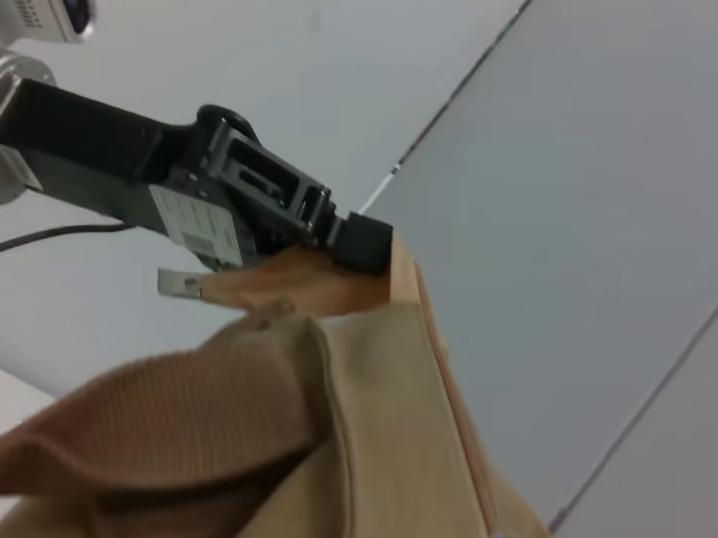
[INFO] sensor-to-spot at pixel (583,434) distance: 58.6 cm
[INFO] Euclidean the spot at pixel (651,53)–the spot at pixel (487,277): 23.4 cm
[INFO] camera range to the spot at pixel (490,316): 67.5 cm
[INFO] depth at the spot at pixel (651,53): 69.5 cm
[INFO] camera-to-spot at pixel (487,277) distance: 69.5 cm
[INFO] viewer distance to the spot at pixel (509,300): 67.0 cm
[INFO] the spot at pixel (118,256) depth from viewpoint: 74.8 cm
